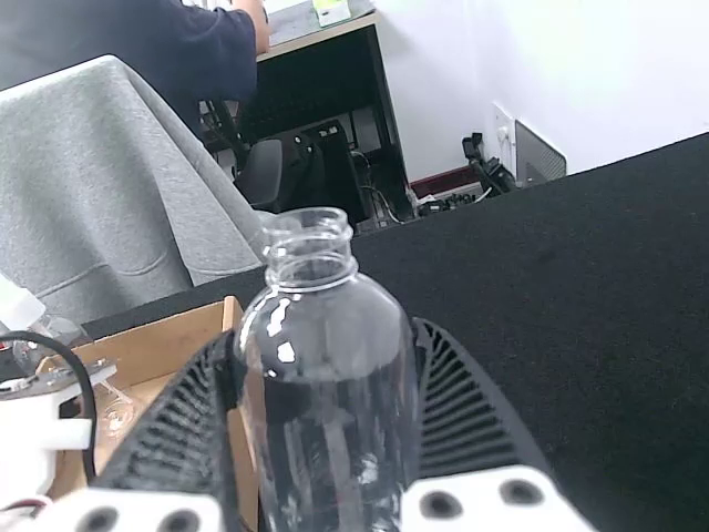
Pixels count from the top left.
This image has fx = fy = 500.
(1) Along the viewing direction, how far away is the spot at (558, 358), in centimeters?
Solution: 30.2 cm
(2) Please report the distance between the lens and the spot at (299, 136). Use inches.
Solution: 41.3 in
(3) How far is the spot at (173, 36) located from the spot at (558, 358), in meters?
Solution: 0.623 m
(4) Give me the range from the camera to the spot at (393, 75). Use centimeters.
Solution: 146.6 cm
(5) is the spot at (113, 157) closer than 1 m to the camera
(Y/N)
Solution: Y
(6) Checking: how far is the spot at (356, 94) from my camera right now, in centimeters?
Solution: 149.2 cm
